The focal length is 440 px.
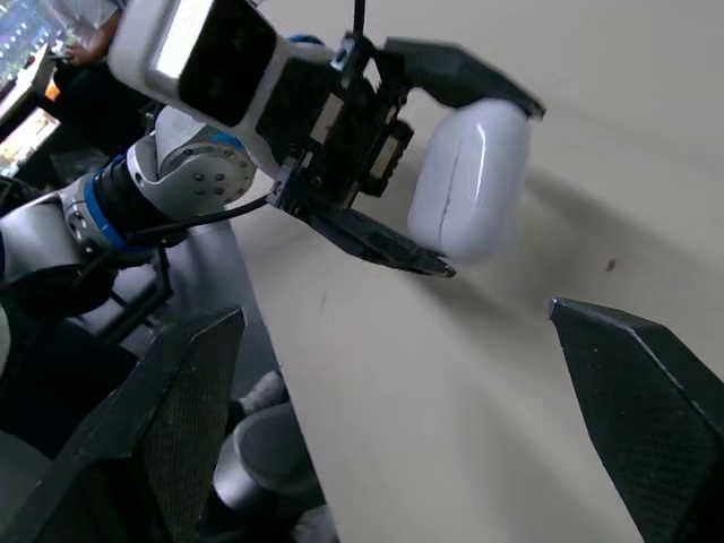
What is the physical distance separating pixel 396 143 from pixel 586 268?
10.2 centimetres

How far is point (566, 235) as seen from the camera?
20.7cm

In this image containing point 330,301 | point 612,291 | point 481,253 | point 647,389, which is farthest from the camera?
point 330,301

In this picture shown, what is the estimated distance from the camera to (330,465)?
0.217m

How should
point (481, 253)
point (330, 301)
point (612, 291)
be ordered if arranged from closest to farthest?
point (481, 253) → point (612, 291) → point (330, 301)

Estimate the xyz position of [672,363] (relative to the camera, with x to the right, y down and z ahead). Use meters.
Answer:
(0.047, 0.014, 0.067)

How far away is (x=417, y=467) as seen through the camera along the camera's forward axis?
191mm

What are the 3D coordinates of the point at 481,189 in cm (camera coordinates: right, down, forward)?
(3.4, -2.4, 12.9)

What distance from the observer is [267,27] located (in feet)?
0.537

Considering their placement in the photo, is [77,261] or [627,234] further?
[77,261]

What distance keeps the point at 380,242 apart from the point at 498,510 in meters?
0.109

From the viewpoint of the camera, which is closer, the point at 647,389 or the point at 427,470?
the point at 647,389

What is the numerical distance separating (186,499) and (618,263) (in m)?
0.185

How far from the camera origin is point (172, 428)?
0.215ft

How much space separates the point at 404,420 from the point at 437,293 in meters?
0.066

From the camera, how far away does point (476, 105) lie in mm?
143

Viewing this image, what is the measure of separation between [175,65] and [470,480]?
0.616ft

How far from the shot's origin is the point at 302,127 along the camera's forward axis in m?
0.181

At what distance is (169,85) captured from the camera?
0.151m

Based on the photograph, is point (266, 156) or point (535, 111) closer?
point (535, 111)

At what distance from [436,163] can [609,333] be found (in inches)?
3.48

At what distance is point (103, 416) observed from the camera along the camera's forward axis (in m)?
0.061

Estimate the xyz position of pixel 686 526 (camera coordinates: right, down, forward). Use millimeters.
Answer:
(45, 36, 62)
